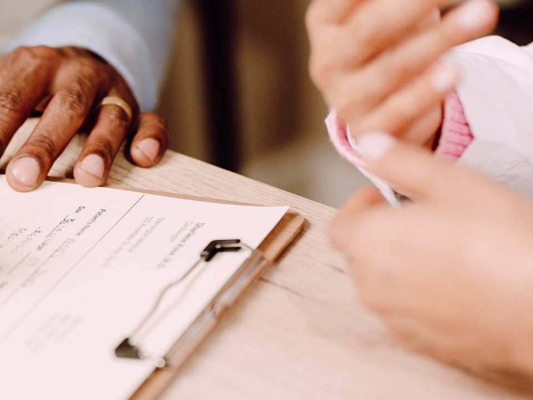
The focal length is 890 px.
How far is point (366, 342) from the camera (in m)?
0.349
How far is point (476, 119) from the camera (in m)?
0.391
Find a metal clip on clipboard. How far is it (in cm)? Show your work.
Pixel: (208, 311)
Opposite edges: (124, 358), (257, 249)
Size in the image = sqrt((257 - 124)^2 + (358 - 249)^2) = 172 px
Physical size ≈ 6.9 cm
Depth = focal length * physical size / size in the image = 890 * 6.9 / 172 = 35.7 cm
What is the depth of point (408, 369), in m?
0.335
